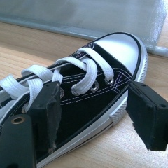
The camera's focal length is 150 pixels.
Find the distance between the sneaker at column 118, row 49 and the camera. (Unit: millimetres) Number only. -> 167
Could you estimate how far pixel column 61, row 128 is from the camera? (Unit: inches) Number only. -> 5.1
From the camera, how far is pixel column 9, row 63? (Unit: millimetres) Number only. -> 240
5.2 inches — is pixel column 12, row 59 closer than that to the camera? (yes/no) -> No.
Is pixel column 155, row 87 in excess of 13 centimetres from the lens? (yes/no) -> Yes.
